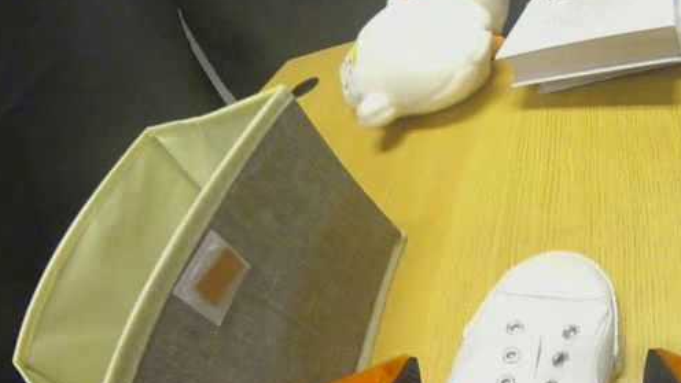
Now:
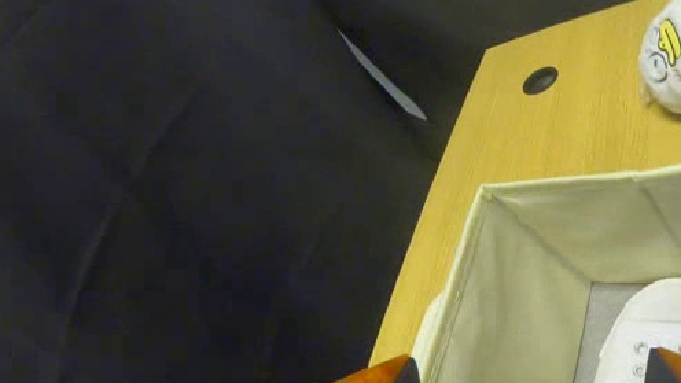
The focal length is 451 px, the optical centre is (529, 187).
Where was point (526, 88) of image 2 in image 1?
[294, 91]
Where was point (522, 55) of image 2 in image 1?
[307, 66]
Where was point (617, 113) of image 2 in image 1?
[333, 113]
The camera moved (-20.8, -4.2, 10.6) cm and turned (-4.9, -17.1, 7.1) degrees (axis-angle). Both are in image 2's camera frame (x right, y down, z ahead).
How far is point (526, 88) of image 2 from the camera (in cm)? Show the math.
Same point in image 1: (294, 91)
Lens distortion: too large to triangulate
Estimated depth ≈ 65.0 cm
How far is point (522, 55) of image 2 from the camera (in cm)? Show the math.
Same point in image 1: (307, 66)
Lens distortion: too large to triangulate
Estimated depth ≈ 72.4 cm
